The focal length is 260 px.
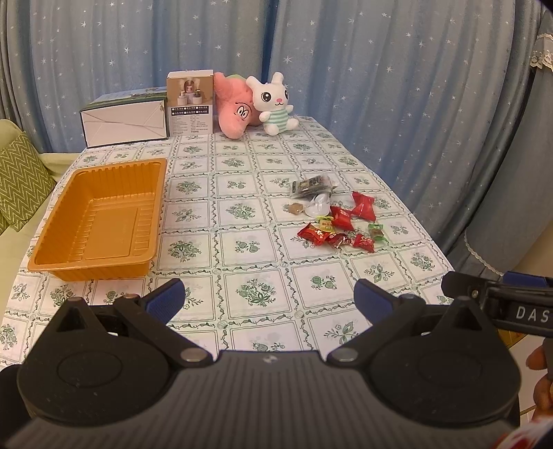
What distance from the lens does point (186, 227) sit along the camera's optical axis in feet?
1.421

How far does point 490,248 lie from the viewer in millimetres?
923

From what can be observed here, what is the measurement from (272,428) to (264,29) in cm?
96.9

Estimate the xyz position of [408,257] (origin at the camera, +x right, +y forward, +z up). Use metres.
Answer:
(0.251, 0.422, -0.071)

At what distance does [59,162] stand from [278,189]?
3.807 ft

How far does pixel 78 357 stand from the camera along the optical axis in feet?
0.155

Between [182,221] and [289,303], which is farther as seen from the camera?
[182,221]

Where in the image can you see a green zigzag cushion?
[20, 179]

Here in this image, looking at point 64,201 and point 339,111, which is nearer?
point 64,201

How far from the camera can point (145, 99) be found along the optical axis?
0.610m

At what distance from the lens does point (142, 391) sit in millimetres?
43

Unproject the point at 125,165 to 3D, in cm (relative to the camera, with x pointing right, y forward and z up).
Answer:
(-29.3, 45.7, 10.8)

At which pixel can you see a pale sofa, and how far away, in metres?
(58,160), 0.944 metres

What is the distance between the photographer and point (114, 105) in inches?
22.98

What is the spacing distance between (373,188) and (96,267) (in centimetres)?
57.8

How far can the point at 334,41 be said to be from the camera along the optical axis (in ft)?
2.593

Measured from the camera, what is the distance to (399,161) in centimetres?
112.6

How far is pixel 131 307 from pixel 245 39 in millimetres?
915

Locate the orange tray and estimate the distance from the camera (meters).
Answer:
(100,220), 0.418 meters

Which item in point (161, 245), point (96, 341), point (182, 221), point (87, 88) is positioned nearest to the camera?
point (96, 341)
